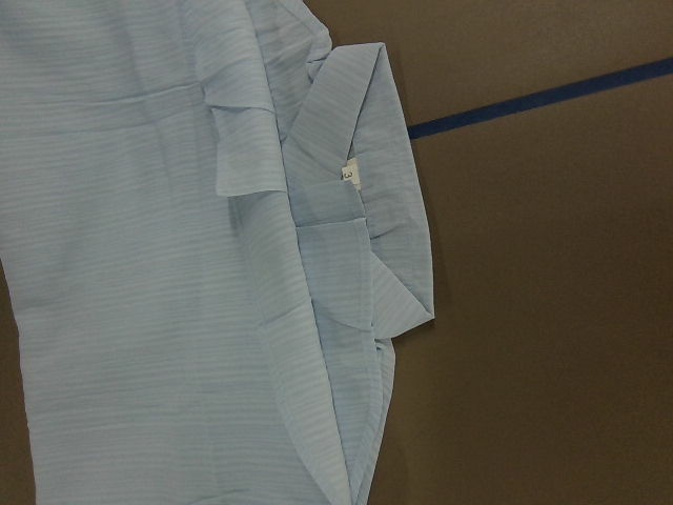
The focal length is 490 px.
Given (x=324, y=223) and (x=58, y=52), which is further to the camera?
(x=58, y=52)

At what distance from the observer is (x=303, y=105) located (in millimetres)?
370

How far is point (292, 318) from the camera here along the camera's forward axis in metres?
0.358

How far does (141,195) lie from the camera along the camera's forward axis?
418mm

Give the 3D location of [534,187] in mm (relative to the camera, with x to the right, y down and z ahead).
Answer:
(126, -40, 311)

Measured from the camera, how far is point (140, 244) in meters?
0.413

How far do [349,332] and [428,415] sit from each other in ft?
0.247

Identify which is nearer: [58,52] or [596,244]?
[596,244]

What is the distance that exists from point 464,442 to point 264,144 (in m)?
0.251

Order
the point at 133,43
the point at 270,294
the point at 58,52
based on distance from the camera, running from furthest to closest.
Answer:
the point at 58,52
the point at 133,43
the point at 270,294

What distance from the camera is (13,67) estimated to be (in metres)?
0.491

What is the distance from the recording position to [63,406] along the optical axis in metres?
0.423

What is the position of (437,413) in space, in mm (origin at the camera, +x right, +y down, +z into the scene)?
(66, 107, 320)

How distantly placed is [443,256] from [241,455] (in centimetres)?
21.0

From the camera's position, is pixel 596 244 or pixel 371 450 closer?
pixel 596 244

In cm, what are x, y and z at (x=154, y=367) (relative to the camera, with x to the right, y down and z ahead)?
(-15.0, 9.5, 39.7)

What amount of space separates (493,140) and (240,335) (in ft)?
0.757

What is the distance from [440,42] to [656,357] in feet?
0.798

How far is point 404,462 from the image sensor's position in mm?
325

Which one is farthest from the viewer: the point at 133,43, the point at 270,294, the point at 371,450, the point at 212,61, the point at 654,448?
the point at 133,43

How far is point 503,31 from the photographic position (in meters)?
0.325

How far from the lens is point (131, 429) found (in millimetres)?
399

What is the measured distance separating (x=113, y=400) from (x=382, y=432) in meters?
0.232
